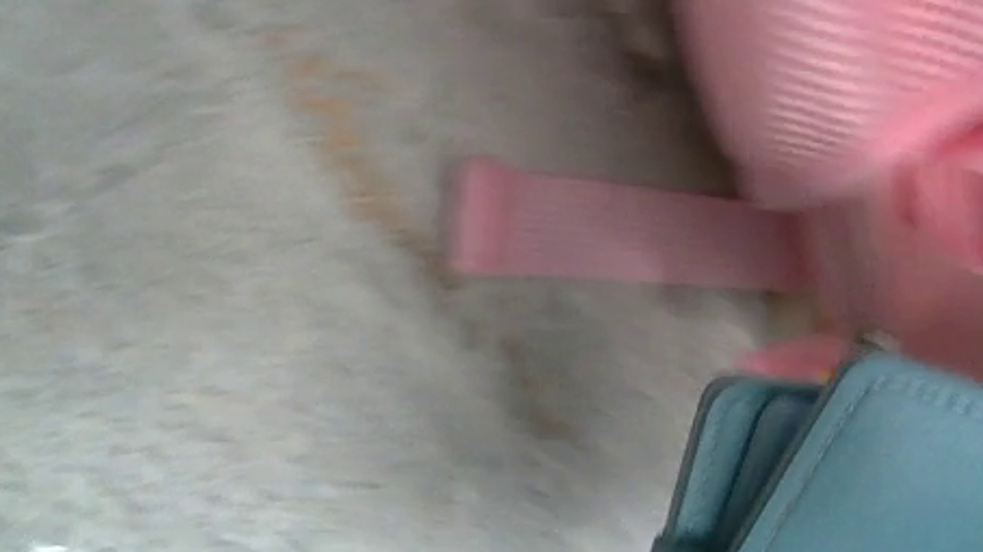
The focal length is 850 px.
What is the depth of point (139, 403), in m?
0.168
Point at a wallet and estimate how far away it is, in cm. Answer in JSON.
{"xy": [880, 529], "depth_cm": 13.0}
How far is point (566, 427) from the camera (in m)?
0.229
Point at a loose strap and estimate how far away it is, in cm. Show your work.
Pixel: (620, 230)
Edge pixels: (623, 279), (629, 186)
Size in the image = √((629 − 623)² + (279 − 186)²) = 93 px
True size ≈ 2.5 cm
Distance = focal length × true size ÷ size in the image = 850 × 2.5 ÷ 93 = 22.8 cm
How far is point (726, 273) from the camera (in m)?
0.252
